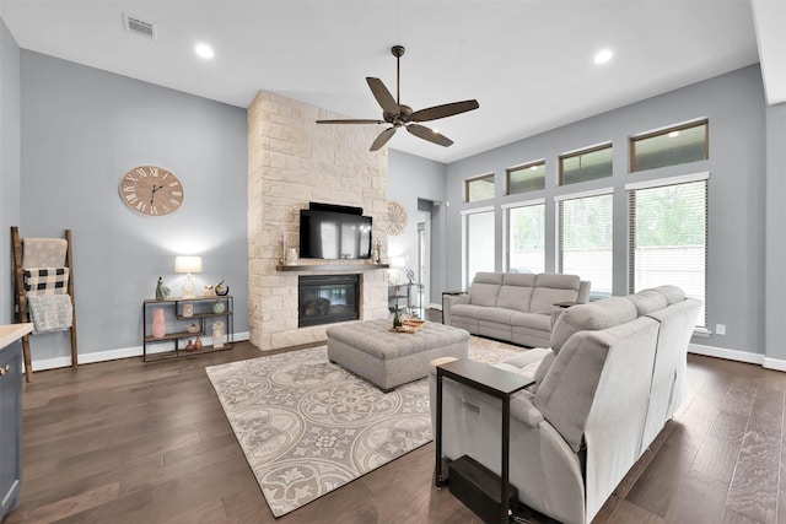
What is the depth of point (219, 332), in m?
4.30
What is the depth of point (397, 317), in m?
3.32
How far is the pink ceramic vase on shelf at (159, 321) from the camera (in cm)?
395.5
